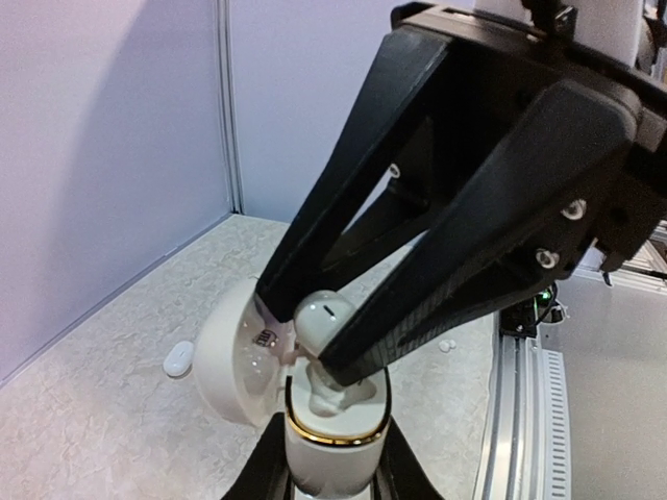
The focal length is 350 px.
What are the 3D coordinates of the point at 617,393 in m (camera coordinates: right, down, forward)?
(0.455, 0.235, 0.401)

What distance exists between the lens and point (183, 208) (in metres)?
0.847

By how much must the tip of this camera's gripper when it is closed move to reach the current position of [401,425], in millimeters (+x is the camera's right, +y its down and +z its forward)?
(91, 179, 317)

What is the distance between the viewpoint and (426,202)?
0.110m

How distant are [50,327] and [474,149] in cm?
74.5

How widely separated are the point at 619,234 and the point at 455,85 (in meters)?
0.063

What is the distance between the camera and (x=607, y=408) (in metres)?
0.382

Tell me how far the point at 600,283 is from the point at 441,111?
0.834 meters

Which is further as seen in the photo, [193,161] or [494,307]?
[193,161]

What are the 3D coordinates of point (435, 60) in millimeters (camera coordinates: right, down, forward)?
(25, -44, 75)

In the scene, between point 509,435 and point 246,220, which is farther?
point 246,220

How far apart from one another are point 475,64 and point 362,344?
0.072m

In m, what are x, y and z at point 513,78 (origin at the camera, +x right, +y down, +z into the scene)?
(0.044, -0.040, 0.071)

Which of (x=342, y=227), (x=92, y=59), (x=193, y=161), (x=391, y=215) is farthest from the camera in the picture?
(x=193, y=161)

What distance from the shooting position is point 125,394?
1.425 feet

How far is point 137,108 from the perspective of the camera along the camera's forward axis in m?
0.641

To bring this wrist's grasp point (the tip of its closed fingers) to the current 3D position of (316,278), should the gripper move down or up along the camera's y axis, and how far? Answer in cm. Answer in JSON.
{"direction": "up", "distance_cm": 4.5}

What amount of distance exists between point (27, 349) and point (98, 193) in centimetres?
33.8

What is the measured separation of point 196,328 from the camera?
0.570 m

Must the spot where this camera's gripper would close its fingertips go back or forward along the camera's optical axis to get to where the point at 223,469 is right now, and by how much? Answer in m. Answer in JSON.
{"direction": "forward", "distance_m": 0.259}

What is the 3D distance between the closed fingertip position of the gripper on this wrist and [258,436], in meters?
0.369

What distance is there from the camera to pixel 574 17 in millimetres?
63

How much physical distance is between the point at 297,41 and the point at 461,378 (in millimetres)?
790

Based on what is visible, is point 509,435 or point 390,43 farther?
point 509,435

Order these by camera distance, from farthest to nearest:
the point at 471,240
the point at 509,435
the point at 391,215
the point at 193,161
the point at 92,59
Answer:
the point at 193,161, the point at 92,59, the point at 509,435, the point at 391,215, the point at 471,240

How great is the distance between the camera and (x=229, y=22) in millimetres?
792

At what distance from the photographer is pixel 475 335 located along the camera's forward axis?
0.547 m
